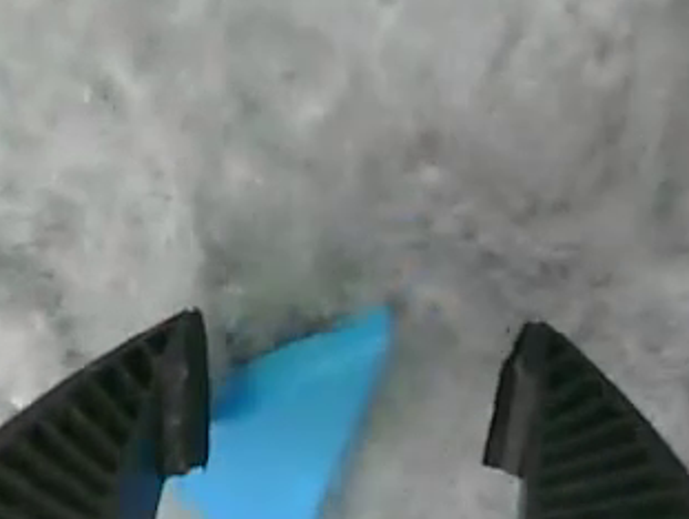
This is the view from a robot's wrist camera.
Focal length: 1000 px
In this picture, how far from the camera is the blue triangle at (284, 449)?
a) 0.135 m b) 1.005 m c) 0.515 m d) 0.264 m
a
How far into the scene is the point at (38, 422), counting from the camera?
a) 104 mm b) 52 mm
a
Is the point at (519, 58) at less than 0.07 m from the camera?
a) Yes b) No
b
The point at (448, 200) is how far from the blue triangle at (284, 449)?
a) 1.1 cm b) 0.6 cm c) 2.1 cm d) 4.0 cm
d
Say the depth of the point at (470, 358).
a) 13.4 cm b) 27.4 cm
a
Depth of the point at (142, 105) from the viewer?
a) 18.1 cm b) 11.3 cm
b
